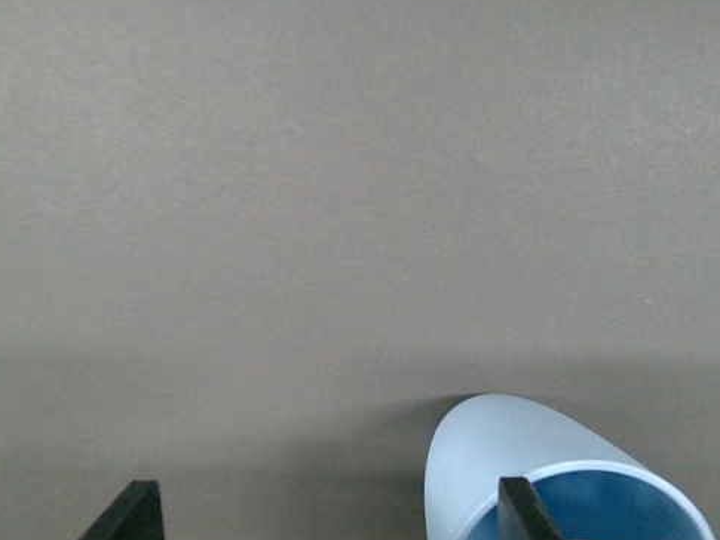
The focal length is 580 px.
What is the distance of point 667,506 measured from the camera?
0.563 ft

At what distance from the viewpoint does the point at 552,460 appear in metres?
0.161

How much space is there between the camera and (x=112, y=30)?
9.63 inches

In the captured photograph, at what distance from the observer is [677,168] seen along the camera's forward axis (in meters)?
0.248

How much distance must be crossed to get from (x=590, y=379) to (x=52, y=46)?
27.1 cm

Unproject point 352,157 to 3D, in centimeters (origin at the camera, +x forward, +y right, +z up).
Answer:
(24.7, -0.3, 4.7)

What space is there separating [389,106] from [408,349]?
0.105m

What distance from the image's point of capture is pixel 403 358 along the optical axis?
251mm

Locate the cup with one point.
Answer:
(530, 482)

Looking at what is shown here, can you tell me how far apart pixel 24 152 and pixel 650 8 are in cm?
27.2

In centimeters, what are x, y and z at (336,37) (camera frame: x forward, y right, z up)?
(24.5, -1.0, 9.7)

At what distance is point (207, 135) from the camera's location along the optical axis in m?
0.247

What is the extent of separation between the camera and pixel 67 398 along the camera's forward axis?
0.824 feet

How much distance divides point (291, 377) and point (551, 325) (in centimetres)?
11.6

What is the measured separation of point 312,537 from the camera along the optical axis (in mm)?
254
